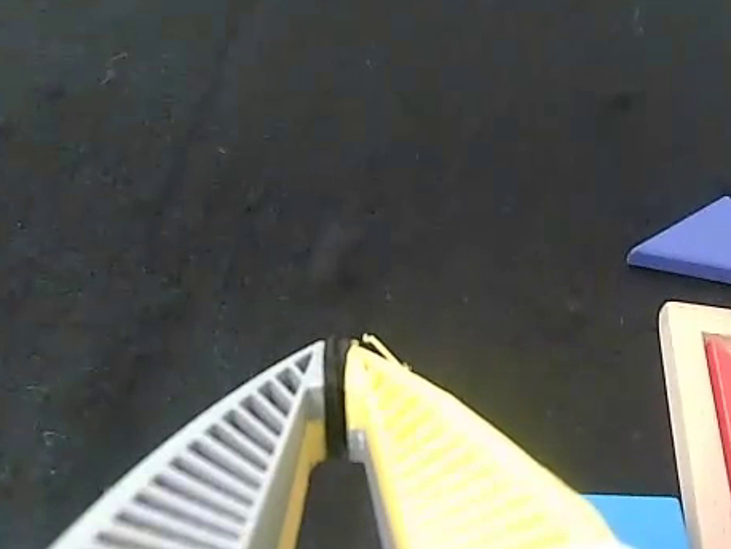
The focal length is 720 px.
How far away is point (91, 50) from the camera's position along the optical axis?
0.279 m

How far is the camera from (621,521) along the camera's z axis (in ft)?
0.583

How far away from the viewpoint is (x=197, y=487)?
0.092m

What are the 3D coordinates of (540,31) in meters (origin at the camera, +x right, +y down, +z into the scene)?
(0.075, -0.105, 0.307)

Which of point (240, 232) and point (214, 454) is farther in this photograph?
point (240, 232)

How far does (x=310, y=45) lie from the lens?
0.954 feet

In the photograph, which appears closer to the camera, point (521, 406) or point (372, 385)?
point (372, 385)

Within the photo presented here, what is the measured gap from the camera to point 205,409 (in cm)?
19.8

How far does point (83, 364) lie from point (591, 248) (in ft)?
0.527

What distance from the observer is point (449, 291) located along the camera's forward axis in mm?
227

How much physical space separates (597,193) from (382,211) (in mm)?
78

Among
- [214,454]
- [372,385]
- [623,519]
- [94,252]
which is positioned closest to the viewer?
[214,454]

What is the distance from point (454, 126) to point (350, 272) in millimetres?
78

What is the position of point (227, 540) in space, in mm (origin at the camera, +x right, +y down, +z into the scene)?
(-16, 30, 84)

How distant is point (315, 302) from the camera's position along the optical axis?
221 millimetres

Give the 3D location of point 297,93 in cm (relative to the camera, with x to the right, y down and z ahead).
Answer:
(-2.6, -6.9, 27.4)

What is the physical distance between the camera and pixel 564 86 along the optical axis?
287 millimetres

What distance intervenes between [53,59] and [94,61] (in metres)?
0.015

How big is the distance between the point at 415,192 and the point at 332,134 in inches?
1.54

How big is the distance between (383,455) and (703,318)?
15.4cm

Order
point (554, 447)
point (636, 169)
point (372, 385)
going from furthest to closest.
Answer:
1. point (636, 169)
2. point (554, 447)
3. point (372, 385)

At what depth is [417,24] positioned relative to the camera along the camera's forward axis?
30.4 cm

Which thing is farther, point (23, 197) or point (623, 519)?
point (23, 197)
